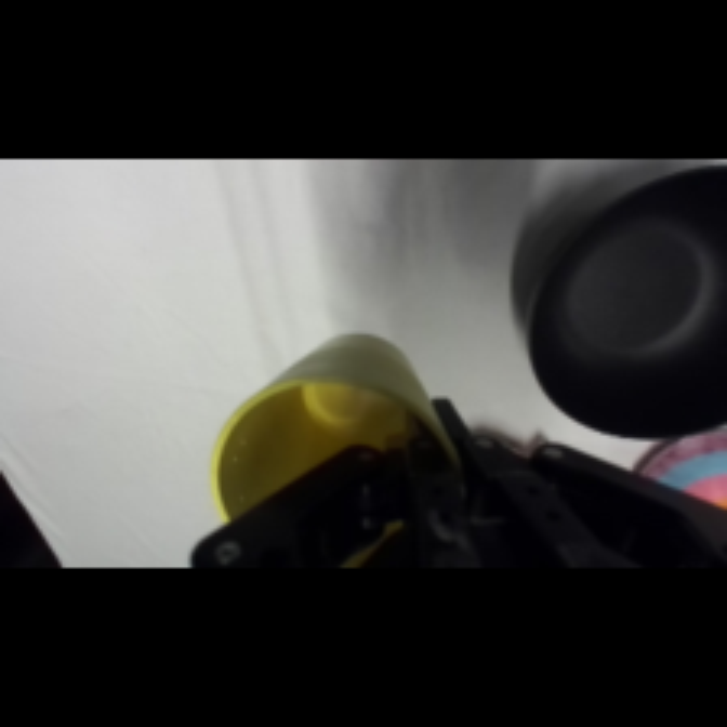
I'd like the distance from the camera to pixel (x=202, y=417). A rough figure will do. Estimated at 41 cm.
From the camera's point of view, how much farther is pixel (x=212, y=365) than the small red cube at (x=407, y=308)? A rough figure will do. I don't see the small red cube anywhere in the frame.
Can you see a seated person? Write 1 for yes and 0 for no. 0
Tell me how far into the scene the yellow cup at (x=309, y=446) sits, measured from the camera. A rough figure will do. Around 18 cm.
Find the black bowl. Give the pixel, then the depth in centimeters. (x=624, y=300), 30 cm
